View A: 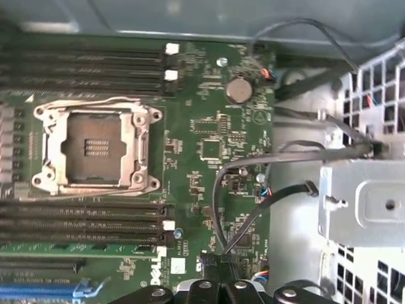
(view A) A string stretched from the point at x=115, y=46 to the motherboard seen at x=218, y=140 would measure 4.5 in.
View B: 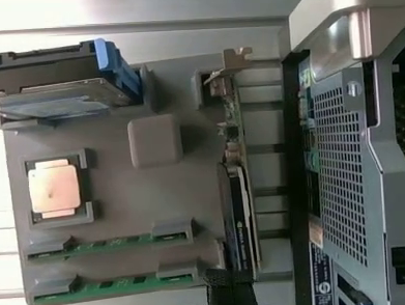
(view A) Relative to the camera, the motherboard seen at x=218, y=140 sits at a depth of 9.1 in.
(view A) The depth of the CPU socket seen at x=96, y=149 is 8.9 in.
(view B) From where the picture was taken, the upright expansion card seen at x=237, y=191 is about 11.8 in away.
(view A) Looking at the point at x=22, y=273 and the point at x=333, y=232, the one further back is the point at x=22, y=273.
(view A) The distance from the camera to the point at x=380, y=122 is 7.7 in.
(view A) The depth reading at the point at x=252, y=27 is 8.2 in.
